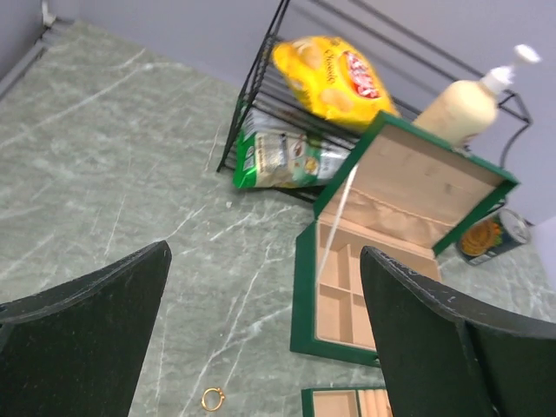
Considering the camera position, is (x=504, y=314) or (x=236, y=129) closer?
(x=504, y=314)

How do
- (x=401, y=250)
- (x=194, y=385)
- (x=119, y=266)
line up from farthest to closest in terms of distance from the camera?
1. (x=401, y=250)
2. (x=194, y=385)
3. (x=119, y=266)

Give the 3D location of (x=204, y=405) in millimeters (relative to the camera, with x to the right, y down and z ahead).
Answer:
(-77, 209, 362)

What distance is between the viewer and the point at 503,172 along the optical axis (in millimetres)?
464

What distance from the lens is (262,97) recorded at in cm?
49.4

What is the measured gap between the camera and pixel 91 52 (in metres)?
0.55

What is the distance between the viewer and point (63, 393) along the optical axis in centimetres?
7.8

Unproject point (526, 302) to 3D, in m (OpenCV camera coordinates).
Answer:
(0.524, 0.193, 0.705)

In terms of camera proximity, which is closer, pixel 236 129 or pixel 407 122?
pixel 407 122

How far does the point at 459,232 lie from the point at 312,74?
33.4 cm

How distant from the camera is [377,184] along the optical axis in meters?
0.47

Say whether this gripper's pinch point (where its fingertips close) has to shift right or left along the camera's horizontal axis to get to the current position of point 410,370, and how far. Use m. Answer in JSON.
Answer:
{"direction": "right", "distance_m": 0.042}

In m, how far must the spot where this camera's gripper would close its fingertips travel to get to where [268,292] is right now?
0.33

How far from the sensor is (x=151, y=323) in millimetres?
131

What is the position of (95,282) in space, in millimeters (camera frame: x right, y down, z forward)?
(-52, 21, 96)

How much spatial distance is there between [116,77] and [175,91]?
0.09 metres

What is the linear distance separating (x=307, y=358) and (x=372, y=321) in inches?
13.66

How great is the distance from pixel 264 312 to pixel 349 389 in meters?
0.14

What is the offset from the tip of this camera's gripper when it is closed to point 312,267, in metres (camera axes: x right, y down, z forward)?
(0.053, 0.057, 0.302)

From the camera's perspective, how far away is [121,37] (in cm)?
59.5

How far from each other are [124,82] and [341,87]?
347 mm

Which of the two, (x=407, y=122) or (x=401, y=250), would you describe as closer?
(x=407, y=122)

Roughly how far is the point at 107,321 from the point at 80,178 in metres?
0.40

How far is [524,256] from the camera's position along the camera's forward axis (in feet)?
2.60

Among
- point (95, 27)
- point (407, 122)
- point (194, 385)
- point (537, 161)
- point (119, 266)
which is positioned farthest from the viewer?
point (537, 161)

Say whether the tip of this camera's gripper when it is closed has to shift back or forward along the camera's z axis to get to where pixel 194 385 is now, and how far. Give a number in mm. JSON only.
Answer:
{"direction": "forward", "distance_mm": 220}

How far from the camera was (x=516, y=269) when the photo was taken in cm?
75.0
